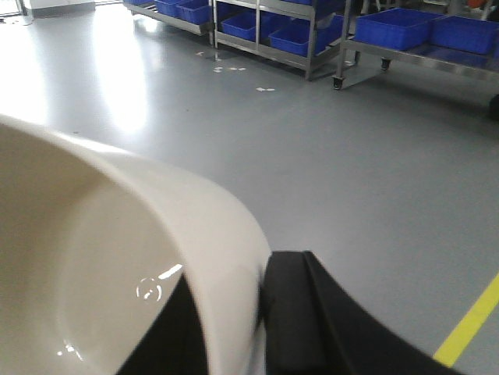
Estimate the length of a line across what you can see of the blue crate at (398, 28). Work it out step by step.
True size ≈ 50.8 cm
Opposite edges: (357, 23), (430, 33)
Size in the image = √((430 − 357)² + (33 − 23)²) = 74 px
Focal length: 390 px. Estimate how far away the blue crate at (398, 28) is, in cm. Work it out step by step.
Distance from the camera = focal length × true size / size in the image = 390 × 50.8 / 74 = 267.7 cm
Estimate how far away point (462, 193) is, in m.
1.863
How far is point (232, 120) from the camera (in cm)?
256.8
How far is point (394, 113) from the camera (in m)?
2.633
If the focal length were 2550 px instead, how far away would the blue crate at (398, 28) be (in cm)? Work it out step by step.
Distance from the camera = focal length × true size / size in the image = 2550 × 50.8 / 74 = 1750.5 cm
